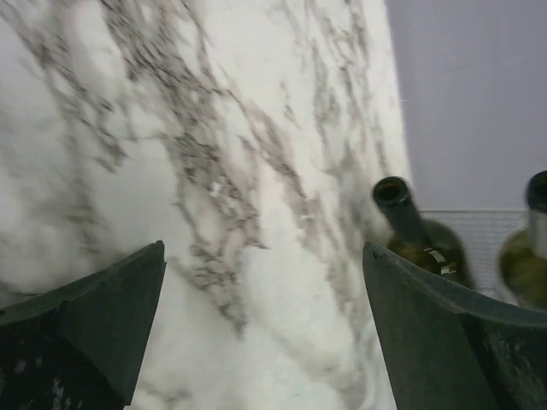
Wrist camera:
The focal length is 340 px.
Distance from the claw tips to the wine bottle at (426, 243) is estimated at 20.6 centimeters.
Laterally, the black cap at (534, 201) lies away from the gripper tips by 16.6 centimeters to the right.
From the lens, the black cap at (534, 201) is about 20.4 centimeters away.
